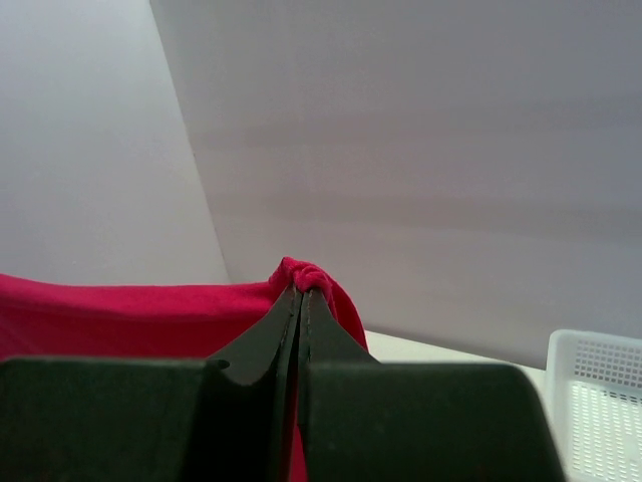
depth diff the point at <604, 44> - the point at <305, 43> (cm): -23.6
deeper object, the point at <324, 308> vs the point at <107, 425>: point at <324, 308>
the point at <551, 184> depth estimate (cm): 71.2
